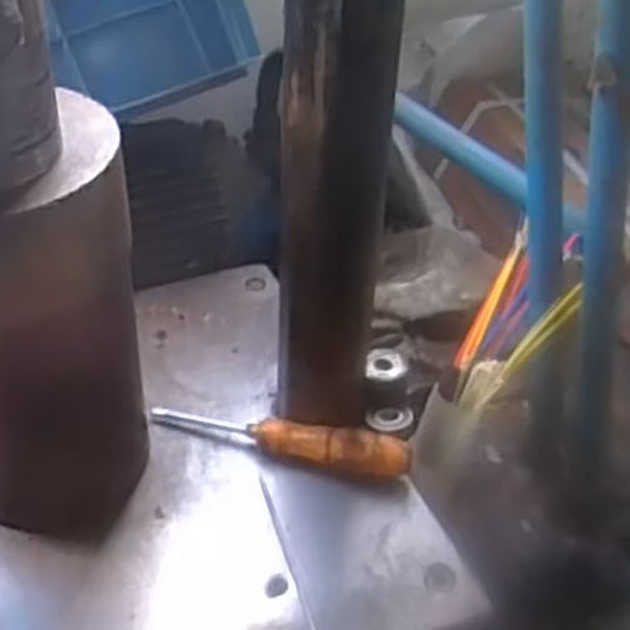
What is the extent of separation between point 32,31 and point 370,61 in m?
0.172

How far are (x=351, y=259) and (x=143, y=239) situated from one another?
0.397 meters

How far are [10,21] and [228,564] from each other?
355mm

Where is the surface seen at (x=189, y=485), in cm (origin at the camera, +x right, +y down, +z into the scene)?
(-8.7, 11.8, 60.5)

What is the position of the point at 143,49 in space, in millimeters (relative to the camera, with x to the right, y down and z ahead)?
(-144, -224, 719)

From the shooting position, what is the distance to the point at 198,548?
569 millimetres

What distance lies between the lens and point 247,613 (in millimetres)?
538

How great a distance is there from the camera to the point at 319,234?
52.4cm

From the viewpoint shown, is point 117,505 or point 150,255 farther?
point 150,255

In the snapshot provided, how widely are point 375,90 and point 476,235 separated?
0.694 meters

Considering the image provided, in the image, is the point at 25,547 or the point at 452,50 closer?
the point at 25,547

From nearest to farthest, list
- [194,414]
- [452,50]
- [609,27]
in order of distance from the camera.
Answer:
[609,27] → [194,414] → [452,50]

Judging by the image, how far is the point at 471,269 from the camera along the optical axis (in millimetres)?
866

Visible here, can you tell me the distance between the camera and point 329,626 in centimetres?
53.4

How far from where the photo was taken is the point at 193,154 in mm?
908

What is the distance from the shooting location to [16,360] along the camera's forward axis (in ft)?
1.578

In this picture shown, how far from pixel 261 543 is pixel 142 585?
80mm

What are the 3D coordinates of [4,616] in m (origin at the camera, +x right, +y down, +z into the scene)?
(-0.187, 0.182, 0.528)

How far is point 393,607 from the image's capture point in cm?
54.8

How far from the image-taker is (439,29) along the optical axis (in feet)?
3.647

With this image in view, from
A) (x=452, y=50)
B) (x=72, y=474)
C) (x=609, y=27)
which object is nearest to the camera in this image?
(x=609, y=27)

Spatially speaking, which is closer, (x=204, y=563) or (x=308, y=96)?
(x=308, y=96)

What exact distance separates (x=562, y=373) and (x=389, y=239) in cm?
38.3
